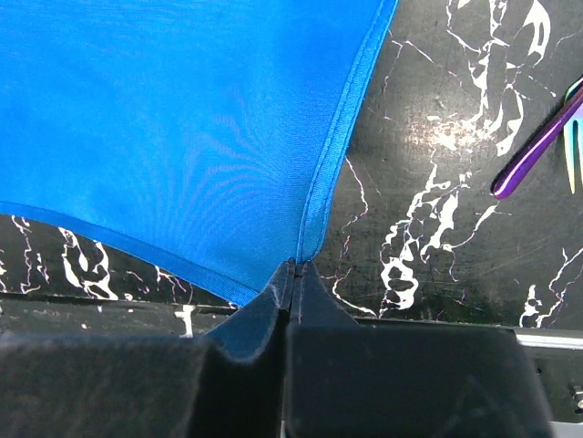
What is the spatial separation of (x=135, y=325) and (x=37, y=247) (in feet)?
0.313

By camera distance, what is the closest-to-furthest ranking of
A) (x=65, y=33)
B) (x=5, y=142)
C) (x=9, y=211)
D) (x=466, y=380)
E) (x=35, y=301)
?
(x=466, y=380) → (x=65, y=33) → (x=5, y=142) → (x=9, y=211) → (x=35, y=301)

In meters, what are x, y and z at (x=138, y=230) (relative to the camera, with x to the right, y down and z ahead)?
(-0.103, 0.008, 0.274)

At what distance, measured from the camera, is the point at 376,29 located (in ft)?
0.639

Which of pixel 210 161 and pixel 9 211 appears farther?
pixel 9 211

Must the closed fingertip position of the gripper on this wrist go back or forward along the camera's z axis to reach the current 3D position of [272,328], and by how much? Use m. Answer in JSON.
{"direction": "back", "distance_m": 0.066}

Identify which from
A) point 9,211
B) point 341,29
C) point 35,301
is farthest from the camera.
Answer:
point 35,301

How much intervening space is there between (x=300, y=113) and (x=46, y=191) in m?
0.185

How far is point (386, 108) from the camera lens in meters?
0.222

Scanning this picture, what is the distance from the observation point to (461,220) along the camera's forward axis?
24.5 cm

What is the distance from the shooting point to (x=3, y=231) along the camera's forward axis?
31.2 cm

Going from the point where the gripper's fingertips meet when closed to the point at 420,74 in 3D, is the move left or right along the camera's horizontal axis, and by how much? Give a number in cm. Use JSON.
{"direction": "right", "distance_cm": 6.8}

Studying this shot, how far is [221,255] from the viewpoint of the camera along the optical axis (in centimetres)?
26.5

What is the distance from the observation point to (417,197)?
0.795ft

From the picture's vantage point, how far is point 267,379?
2.73 inches

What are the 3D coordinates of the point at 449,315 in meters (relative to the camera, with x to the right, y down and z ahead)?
(0.115, 0.070, 0.279)

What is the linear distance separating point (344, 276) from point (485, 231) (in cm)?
9.9

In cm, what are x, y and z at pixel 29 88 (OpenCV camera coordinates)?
(-15.9, -7.9, 25.1)

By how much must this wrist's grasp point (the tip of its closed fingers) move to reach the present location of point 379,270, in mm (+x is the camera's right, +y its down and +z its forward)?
(60, 17, 122)

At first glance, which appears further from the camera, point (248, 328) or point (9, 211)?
point (9, 211)

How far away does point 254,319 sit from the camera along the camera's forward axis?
0.088 m

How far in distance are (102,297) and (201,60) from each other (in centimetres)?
21.0

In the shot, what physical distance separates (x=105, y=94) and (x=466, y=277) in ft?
0.848

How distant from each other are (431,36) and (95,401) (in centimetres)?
22.1

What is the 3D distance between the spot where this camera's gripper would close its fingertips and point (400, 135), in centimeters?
12.1

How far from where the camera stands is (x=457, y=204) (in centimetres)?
24.0

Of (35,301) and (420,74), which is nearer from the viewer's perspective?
(420,74)
